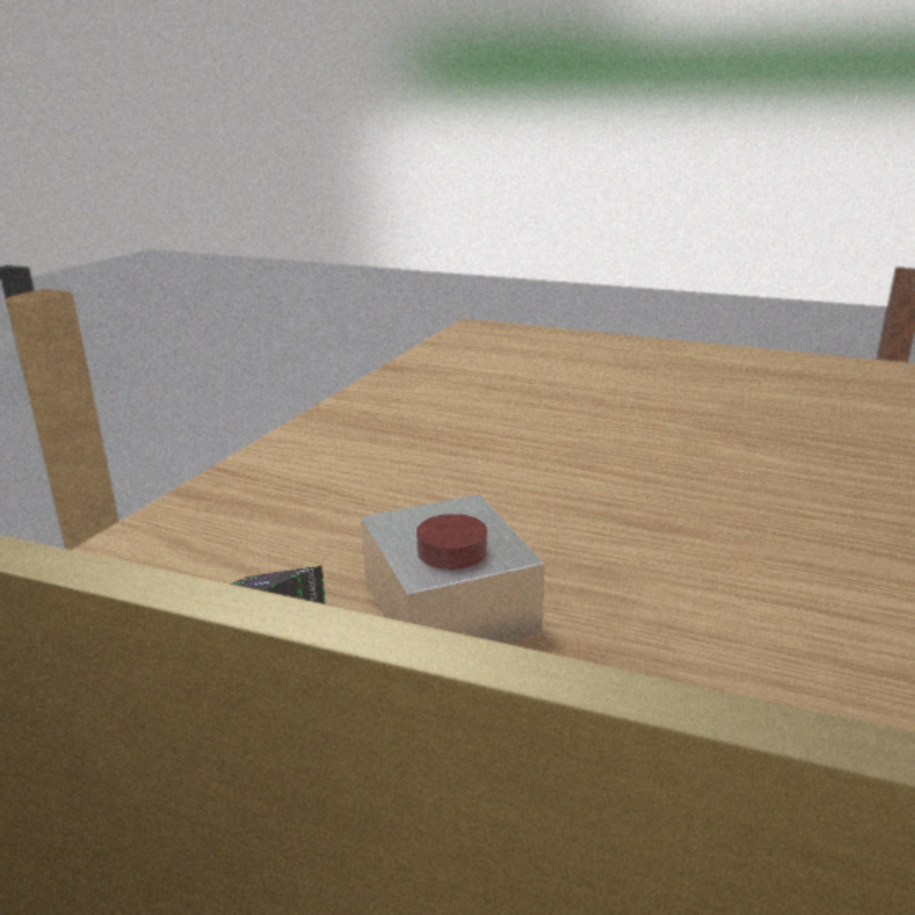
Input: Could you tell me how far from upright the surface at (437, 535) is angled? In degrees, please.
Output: 90
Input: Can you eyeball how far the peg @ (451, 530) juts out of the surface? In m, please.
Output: 0.009
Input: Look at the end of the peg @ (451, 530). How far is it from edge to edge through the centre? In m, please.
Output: 0.026
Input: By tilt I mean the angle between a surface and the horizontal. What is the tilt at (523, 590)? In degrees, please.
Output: 90
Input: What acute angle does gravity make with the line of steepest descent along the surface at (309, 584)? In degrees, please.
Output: 0
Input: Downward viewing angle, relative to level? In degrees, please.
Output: 24
